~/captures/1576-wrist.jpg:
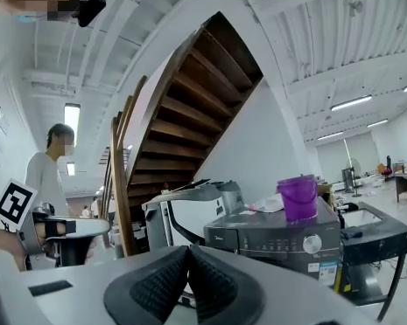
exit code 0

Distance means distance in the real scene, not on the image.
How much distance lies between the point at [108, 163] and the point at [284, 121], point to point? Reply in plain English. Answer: Between the point at [108, 163] and the point at [284, 121], the distance is 9.1 feet.
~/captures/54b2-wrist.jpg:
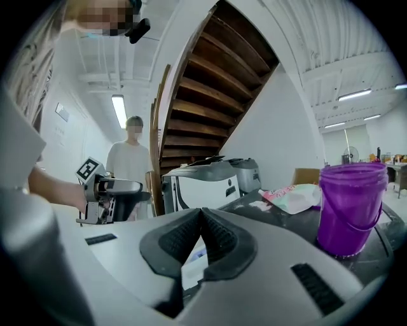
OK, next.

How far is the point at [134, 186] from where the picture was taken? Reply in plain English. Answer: Seen from the camera, the point at [134, 186] lies at a depth of 0.6 feet.
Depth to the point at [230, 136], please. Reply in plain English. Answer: The camera depth at the point at [230, 136] is 5.7 feet.
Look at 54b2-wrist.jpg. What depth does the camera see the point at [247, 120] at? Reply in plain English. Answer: By my estimate, the point at [247, 120] is 4.8 feet from the camera.
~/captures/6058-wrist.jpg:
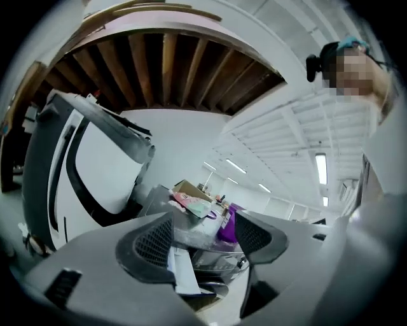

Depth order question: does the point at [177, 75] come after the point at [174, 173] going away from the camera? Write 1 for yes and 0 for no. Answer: 0
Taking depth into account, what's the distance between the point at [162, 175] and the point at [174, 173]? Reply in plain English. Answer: The direct distance between the point at [162, 175] and the point at [174, 173] works out to 0.6 feet.
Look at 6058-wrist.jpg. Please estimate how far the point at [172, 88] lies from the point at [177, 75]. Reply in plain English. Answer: The real-world distance between the point at [172, 88] and the point at [177, 75] is approximately 0.9 feet.
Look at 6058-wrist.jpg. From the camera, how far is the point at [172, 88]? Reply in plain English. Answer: Measured from the camera, the point at [172, 88] is 3.6 feet away.
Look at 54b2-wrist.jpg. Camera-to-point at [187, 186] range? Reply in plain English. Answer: From where the picture was taken, the point at [187, 186] is about 2.1 feet away.
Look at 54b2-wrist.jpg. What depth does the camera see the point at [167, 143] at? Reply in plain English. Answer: The camera is separated from the point at [167, 143] by 4.5 feet.
